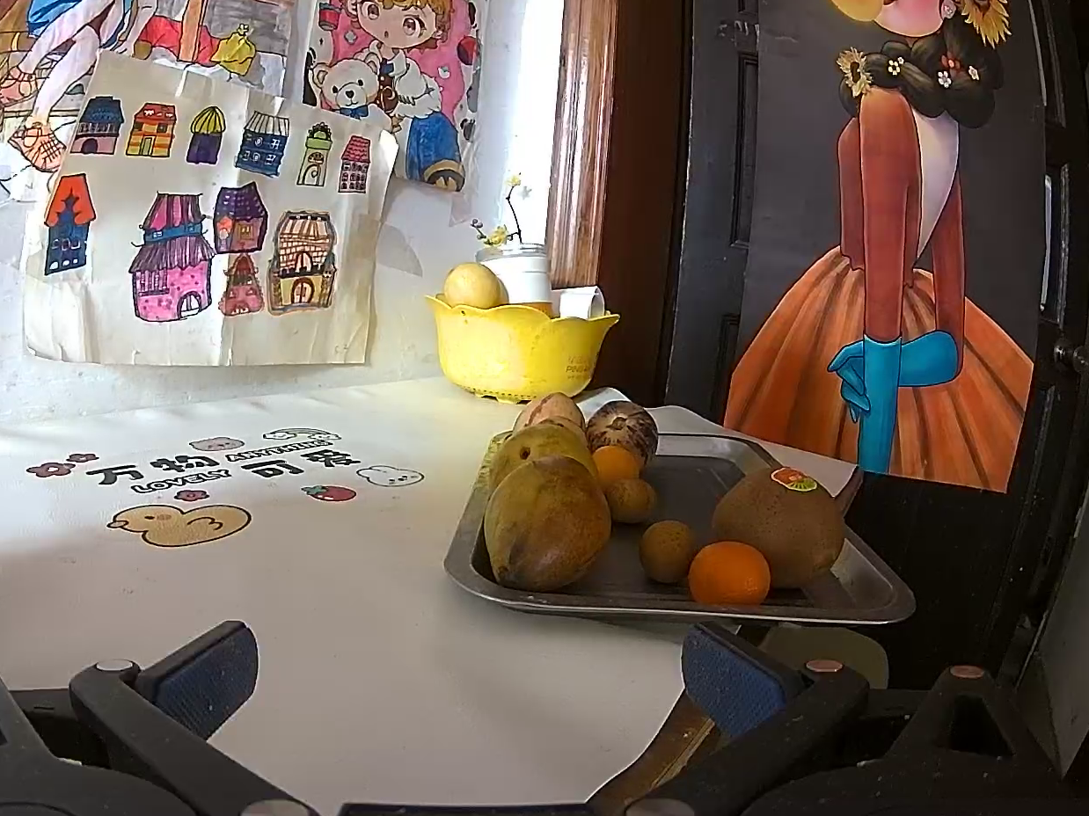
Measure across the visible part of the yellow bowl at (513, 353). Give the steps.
Physical size ~ 16.5 cm
Edges: (438, 346), (596, 360)
Size in the image = sqrt((596 - 438)**2 + (360 - 346)**2) = 159 px
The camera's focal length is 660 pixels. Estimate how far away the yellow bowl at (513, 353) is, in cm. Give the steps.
Distance from the camera = focal length * physical size / size in the image = 660 * 16.5 / 159 = 68.5 cm
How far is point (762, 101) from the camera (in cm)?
81.8
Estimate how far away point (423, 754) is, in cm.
16.8
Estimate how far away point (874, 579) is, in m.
0.256
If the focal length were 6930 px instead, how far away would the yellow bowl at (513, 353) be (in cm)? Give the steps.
Distance from the camera = focal length * physical size / size in the image = 6930 * 16.5 / 159 = 719.2 cm
